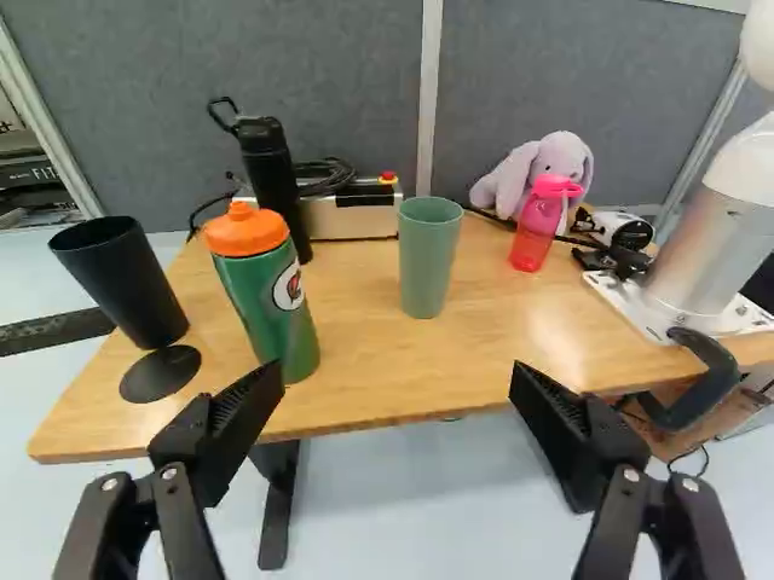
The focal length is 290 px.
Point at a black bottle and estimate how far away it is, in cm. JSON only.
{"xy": [272, 181], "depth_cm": 48.1}
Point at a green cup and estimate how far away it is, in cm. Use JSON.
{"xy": [431, 256], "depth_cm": 38.8}
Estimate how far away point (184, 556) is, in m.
0.078
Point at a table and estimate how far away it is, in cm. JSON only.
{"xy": [484, 352], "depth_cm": 41.7}
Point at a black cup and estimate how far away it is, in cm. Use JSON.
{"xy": [120, 280], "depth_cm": 33.6}
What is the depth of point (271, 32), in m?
0.584
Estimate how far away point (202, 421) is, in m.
0.116
